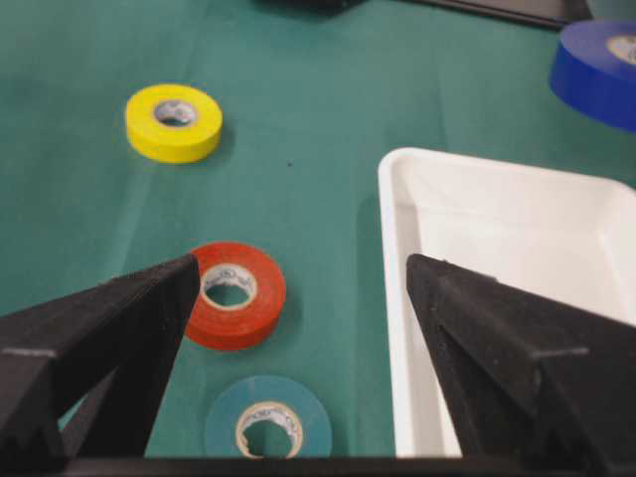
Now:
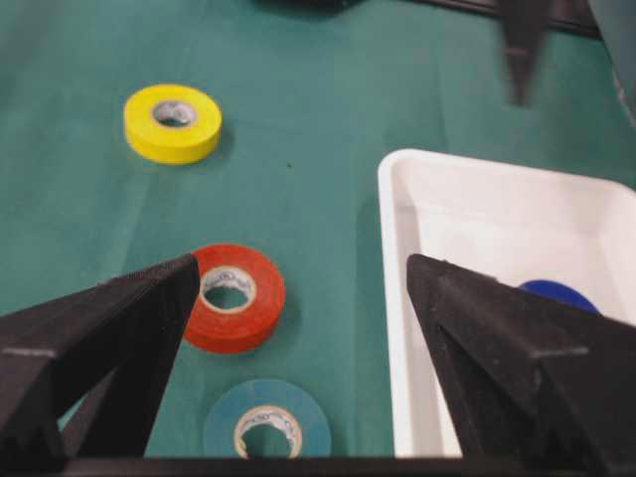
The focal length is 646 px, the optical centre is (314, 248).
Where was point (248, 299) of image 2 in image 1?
[249, 296]
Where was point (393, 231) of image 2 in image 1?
[393, 229]
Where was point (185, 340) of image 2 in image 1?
[186, 337]
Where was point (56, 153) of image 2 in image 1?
[57, 152]
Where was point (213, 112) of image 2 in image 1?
[213, 112]
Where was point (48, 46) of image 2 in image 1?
[49, 46]
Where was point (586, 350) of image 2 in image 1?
on the gripper
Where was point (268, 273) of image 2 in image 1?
[269, 271]
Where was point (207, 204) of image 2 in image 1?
[207, 203]
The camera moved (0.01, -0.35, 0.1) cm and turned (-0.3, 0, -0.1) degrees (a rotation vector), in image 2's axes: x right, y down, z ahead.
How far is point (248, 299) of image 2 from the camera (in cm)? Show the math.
Match in image 1: (249, 296)
Lens distortion: small
Corrected for the turn = (249, 296) rotated by (0.3, 0, 0.1) degrees = (249, 292)
Shift in y = 292 - 299 = -7 px, too small to triangulate
Depth by eye: about 40.7 cm
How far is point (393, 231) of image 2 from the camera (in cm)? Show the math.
Match in image 1: (393, 229)
Lens distortion: small
Corrected for the turn = (393, 229) rotated by (0.3, 0, 0.1) degrees = (393, 226)
Shift in y = 226 - 231 = -5 px, too small to triangulate
Depth by eye: about 42.6 cm
